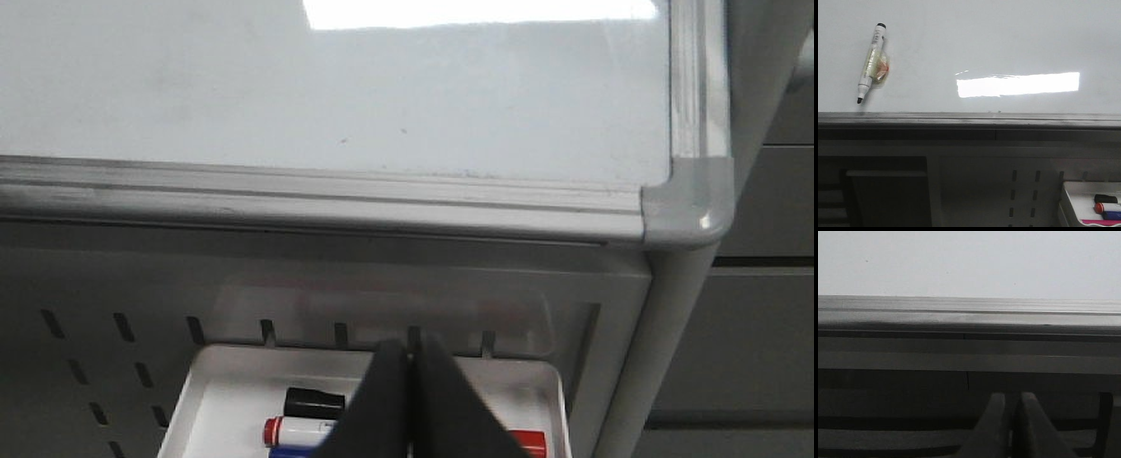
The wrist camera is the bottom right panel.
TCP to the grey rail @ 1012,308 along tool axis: 12.6 cm
